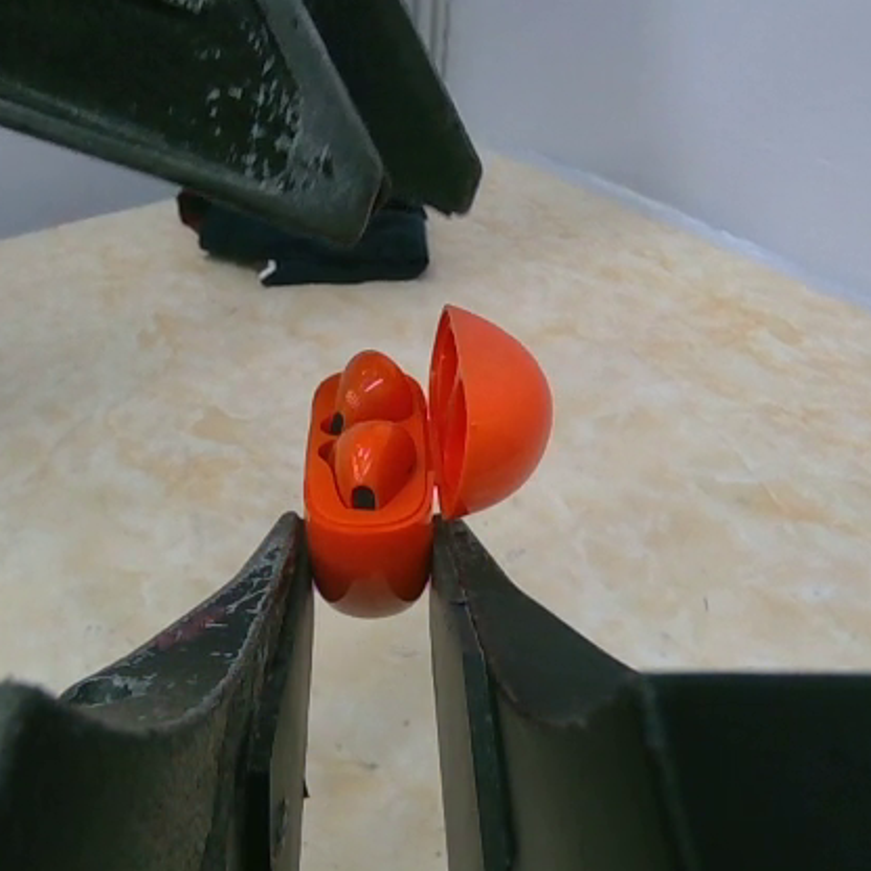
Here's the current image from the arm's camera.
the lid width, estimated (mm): 20
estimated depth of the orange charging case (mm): 117
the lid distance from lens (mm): 121
